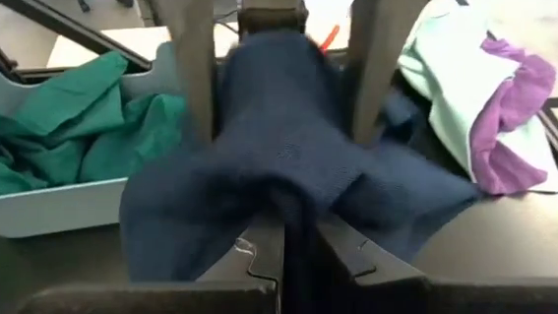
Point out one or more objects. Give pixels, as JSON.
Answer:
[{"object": "navy towel", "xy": [288, 163]}]

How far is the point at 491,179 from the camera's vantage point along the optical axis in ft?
1.333

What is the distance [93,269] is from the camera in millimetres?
333

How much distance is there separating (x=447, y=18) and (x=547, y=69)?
0.160 metres

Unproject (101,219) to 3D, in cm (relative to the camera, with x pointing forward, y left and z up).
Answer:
(33.6, 19.2, -6.7)

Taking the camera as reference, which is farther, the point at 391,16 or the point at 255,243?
the point at 391,16

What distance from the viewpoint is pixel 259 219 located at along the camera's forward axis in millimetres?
87

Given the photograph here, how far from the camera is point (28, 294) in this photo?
1.033 feet

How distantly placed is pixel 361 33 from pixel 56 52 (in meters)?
0.452

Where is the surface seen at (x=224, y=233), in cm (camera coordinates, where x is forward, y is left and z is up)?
(9.1, 1.6, -2.2)

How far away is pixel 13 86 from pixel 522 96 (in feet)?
2.149

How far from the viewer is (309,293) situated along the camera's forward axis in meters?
0.085

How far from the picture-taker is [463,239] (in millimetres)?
378

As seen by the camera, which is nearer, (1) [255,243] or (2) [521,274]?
(1) [255,243]

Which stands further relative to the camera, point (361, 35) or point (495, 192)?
point (495, 192)

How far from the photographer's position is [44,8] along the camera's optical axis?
35.1cm

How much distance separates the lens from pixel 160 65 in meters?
0.367

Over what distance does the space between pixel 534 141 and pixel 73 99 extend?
0.591 meters
